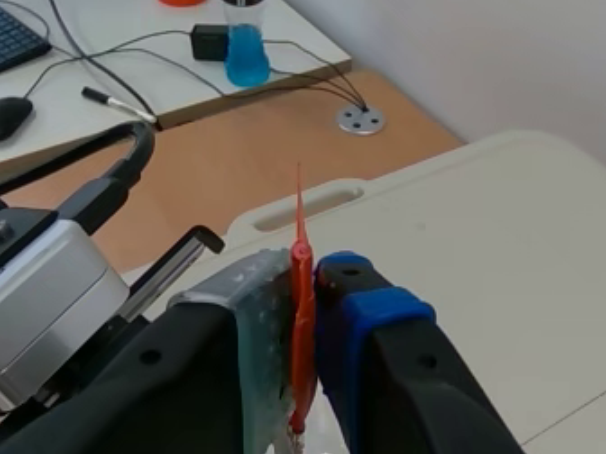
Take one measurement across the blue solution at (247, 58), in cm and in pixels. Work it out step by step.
True size: about 9.7 cm
Endpoints: (247, 24), (247, 87)
Apparent size = 87 - 24 = 63 px
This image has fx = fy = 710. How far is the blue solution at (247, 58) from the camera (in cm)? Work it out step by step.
Distance from the camera = focal length * true size / apparent size = 710 * 9.7 / 63 = 109.3 cm
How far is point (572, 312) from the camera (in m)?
0.545
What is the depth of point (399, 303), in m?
0.104
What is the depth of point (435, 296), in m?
0.549
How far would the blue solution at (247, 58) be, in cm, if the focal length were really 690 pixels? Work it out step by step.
Distance from the camera = focal length * true size / apparent size = 690 * 9.7 / 63 = 106.2 cm
